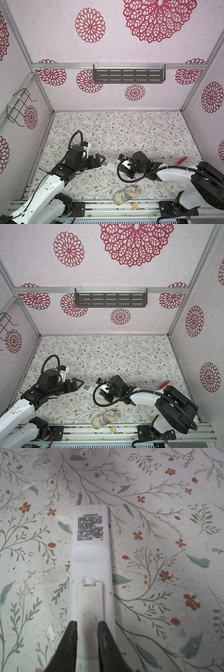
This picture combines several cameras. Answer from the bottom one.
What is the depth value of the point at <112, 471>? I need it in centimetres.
22.2 cm
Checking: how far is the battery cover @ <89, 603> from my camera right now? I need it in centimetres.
11.9 cm
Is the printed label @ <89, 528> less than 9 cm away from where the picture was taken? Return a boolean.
false
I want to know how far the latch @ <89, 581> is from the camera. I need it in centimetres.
13.1 cm
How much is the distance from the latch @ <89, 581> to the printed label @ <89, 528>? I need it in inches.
2.5 in
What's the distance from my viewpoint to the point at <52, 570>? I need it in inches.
5.9 in
